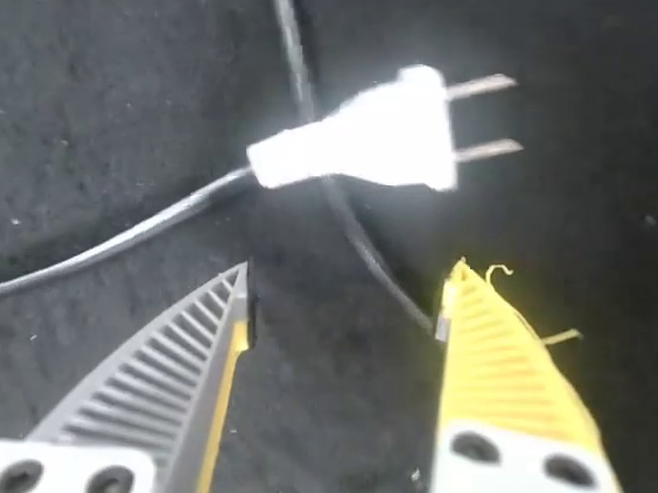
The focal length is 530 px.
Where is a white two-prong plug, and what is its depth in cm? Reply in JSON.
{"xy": [373, 143], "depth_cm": 12.5}
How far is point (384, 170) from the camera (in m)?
0.13
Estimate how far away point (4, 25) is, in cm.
12.2
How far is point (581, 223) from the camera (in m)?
0.13
